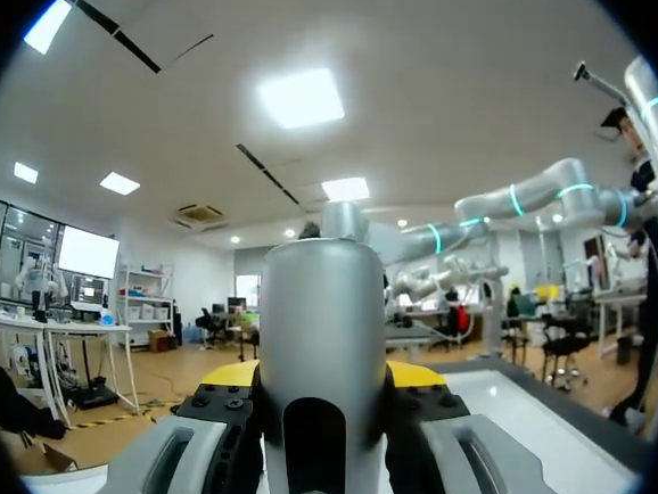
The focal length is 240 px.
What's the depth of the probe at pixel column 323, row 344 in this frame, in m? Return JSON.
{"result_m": 0.072}
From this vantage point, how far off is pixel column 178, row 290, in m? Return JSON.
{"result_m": 4.357}
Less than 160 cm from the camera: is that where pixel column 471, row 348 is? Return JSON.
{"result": false}
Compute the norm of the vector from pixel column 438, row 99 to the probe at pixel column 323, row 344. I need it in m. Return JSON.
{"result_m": 2.398}
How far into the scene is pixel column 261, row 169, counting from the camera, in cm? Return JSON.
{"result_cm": 285.0}
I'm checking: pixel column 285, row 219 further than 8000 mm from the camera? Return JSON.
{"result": false}
